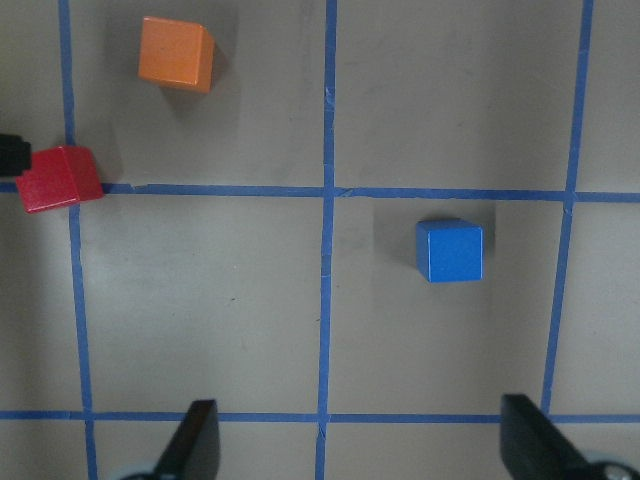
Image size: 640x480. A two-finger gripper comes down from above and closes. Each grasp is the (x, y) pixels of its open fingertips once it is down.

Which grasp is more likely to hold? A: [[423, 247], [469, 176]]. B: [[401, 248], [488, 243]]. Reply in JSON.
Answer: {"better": "B", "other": "finger_hits_object"}

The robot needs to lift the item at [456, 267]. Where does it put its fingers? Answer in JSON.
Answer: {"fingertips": [[399, 249], [491, 248]]}

